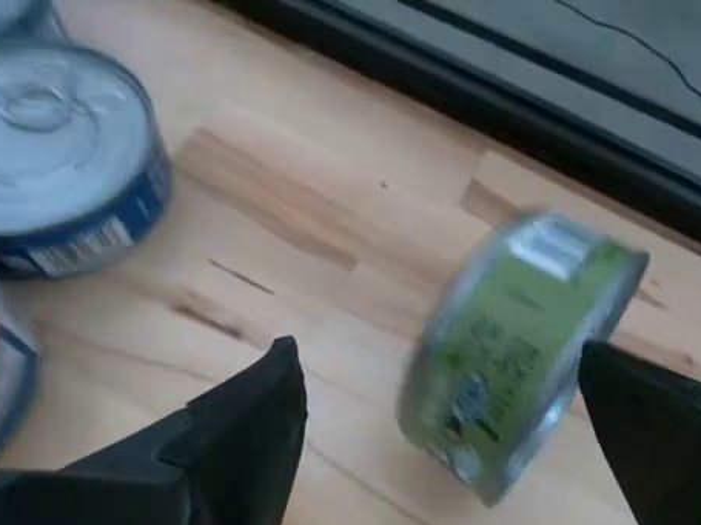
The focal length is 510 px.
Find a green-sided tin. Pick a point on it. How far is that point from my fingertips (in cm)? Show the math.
Where the fingertips would meet: pixel (455, 366), depth: about 10.9 cm
Green-sided tin: pixel (540, 297), depth: about 11.7 cm
Ahead = object depth - fingertip depth = 11.7 - 10.9 = 0.8 cm
Right of the fingertips: about 2.0 cm
Down from the fingertips: about -1.4 cm
Total distance = sqrt(ahead^2 + right^2 + down^2) = sqrt(0.8^2 + 2.0^2 + (-1.4)^2) = 2.6 cm
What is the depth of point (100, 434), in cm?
16.1
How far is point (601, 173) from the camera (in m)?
0.25
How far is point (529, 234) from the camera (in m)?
0.13
